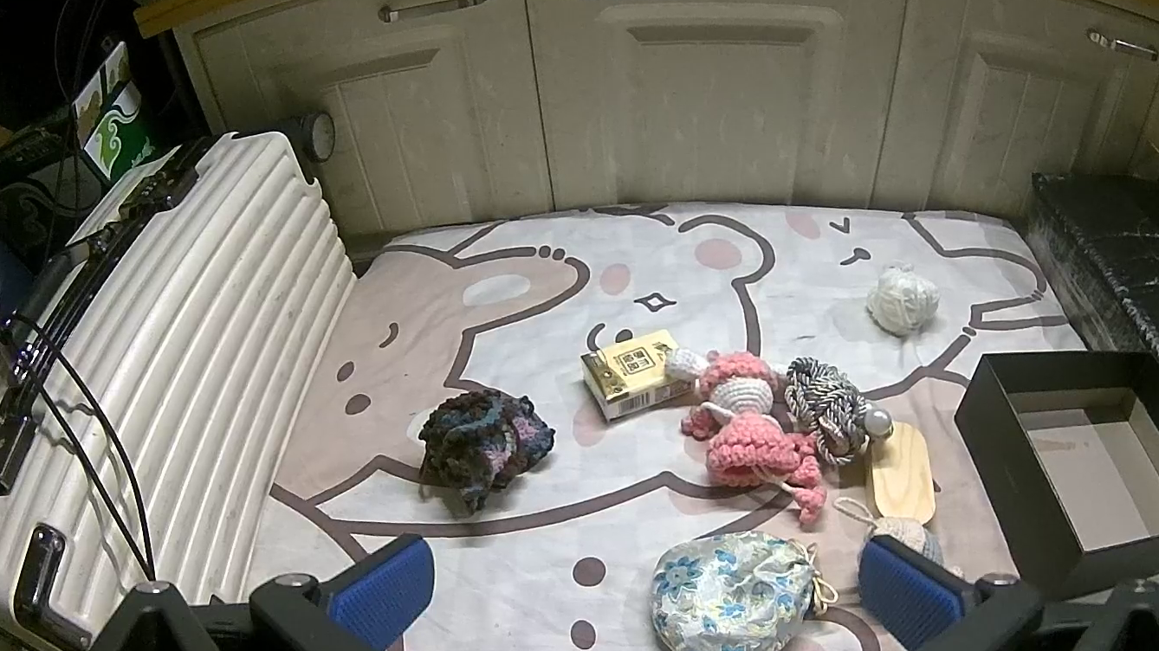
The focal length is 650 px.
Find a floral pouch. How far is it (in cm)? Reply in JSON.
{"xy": [732, 600], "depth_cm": 34.4}
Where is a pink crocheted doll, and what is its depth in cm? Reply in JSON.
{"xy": [736, 385], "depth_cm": 45.4}
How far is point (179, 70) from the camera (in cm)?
46.0
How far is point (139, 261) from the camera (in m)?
0.356
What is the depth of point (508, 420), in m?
0.425
